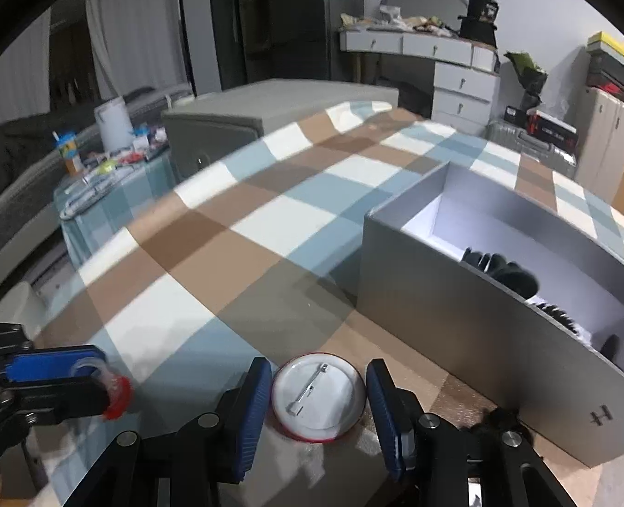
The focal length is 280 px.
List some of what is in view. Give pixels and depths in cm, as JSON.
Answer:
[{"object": "white round pin badge", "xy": [318, 398], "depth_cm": 10.7}, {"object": "open grey box", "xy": [557, 328], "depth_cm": 6.8}]

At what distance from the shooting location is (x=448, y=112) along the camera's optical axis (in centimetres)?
134.0

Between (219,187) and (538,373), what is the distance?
30.2 cm

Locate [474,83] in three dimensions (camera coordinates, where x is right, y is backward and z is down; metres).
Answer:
(0.837, -1.133, -0.943)

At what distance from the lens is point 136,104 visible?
1.215m

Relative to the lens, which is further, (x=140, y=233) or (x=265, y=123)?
(x=265, y=123)

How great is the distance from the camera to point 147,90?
4.965 ft

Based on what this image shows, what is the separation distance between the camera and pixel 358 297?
15.1 centimetres

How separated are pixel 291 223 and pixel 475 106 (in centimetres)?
155.1

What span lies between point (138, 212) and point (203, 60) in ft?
8.221

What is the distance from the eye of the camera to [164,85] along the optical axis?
2.454m

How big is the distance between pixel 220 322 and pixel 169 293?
0.052 m

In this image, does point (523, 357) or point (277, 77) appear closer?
point (523, 357)

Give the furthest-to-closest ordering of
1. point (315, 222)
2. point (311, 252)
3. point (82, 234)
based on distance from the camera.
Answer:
point (82, 234) → point (315, 222) → point (311, 252)

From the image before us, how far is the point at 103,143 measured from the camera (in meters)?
0.833

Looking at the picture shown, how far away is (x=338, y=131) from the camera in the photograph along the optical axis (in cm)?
40.0

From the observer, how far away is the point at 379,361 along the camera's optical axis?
0.361 ft

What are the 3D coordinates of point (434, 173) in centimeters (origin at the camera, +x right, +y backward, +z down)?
(7.0, -15.1, -4.9)
